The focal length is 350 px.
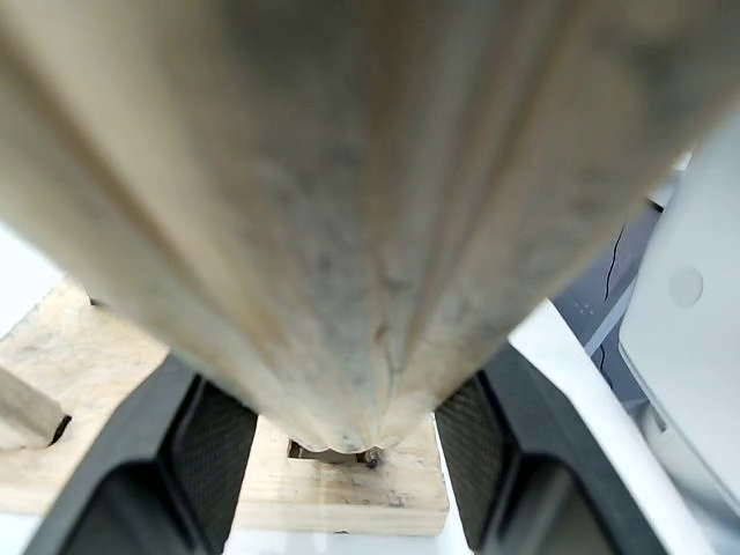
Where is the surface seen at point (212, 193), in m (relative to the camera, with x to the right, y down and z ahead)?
(-0.015, -0.010, 0.033)

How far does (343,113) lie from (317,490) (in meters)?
0.129

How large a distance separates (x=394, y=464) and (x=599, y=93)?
0.128 metres

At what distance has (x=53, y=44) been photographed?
0.082ft

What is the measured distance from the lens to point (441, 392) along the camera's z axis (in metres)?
0.071

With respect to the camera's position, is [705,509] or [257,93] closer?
[257,93]

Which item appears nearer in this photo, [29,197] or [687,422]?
[29,197]

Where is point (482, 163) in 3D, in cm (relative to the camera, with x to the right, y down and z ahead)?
(1.1, -1.3, 3.4)

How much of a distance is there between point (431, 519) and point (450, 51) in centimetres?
14.0

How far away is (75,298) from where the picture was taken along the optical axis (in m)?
0.222

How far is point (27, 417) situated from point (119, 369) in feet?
0.125

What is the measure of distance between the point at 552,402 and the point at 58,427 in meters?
0.188

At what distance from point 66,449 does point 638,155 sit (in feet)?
0.665

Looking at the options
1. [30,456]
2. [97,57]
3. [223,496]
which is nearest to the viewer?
[97,57]

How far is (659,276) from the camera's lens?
0.186 m

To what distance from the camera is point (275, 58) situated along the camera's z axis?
2.6cm

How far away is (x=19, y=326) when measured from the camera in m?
0.208

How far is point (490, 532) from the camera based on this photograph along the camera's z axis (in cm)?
6.2

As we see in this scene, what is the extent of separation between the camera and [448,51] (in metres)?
0.026

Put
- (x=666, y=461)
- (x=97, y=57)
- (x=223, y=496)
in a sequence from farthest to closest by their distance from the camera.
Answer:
(x=666, y=461), (x=223, y=496), (x=97, y=57)

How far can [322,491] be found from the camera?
12.4 cm

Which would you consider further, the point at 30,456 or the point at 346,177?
the point at 30,456

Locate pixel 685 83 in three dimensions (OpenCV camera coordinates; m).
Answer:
(0.027, -0.018, 0.030)
